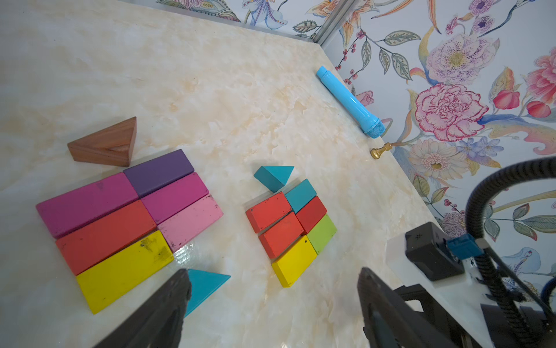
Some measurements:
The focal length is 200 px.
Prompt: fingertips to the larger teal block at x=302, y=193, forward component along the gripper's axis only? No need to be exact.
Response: 19 cm.

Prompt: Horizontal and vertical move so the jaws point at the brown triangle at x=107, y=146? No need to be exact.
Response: Left 15 cm and up 3 cm.

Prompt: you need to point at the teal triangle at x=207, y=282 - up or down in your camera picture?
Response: Down.

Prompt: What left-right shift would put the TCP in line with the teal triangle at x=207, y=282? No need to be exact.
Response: Left 6 cm.

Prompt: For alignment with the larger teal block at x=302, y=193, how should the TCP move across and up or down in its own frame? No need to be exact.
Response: Right 4 cm and down 8 cm.

